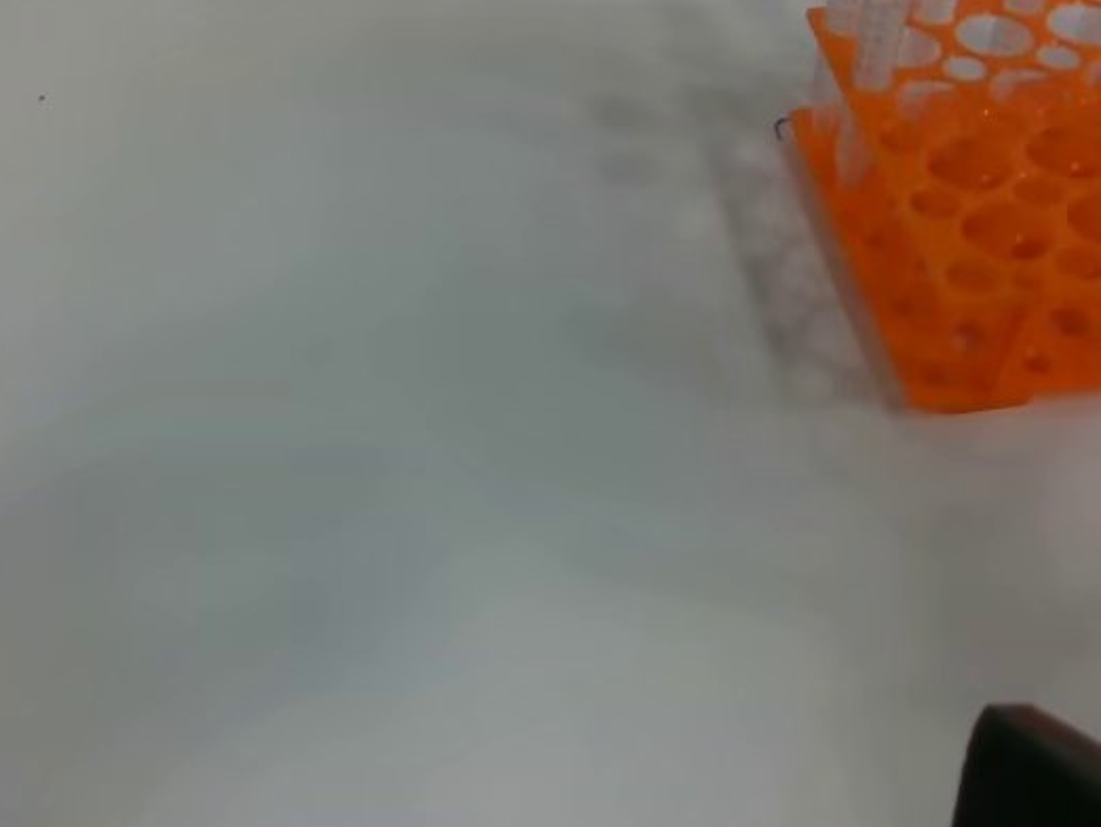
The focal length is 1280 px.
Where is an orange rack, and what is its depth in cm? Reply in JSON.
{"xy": [954, 176], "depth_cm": 42.8}
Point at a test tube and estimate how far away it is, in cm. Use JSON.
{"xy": [882, 17], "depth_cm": 43.0}
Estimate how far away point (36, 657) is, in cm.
37.1
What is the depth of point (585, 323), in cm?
45.6
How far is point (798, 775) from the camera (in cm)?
34.4
